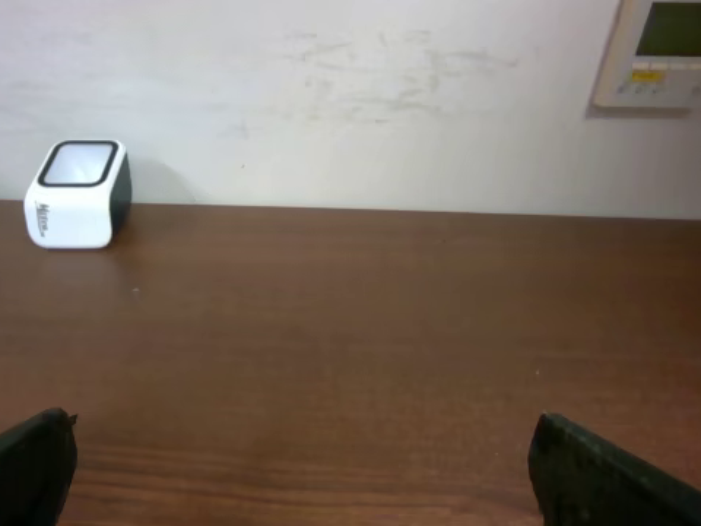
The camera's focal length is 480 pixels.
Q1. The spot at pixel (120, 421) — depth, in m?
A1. 0.297 m

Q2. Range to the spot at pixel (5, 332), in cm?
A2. 36.1 cm

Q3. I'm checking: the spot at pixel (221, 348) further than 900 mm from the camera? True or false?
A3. False

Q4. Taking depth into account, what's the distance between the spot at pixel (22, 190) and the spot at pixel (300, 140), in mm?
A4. 383 mm

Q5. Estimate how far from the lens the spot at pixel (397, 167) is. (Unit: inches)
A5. 24.3 in

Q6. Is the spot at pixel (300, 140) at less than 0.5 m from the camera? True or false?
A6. False

